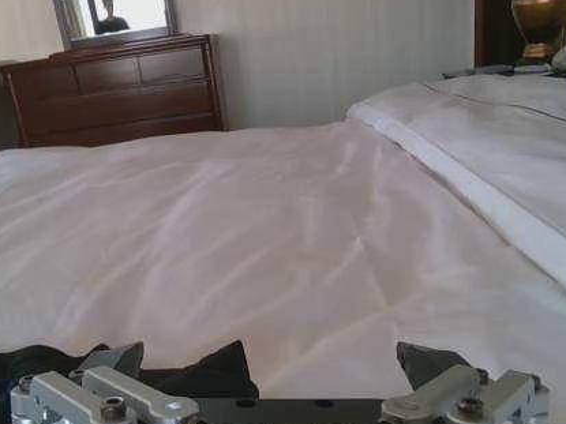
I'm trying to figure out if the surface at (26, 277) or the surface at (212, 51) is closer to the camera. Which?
The surface at (26, 277)

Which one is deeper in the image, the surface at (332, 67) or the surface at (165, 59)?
The surface at (332, 67)

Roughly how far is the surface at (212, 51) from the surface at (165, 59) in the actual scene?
0.8 feet

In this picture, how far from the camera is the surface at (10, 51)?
10.5 feet

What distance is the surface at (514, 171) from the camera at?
2.1 feet

